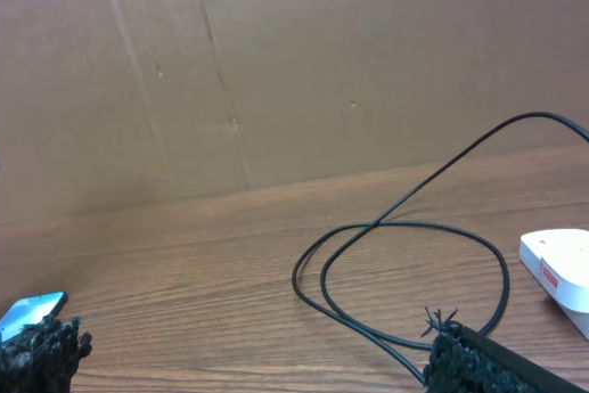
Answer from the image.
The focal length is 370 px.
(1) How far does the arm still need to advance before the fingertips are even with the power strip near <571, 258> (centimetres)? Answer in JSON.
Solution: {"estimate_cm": 15.8}
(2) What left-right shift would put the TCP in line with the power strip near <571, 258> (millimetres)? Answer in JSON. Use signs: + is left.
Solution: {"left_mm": -230}
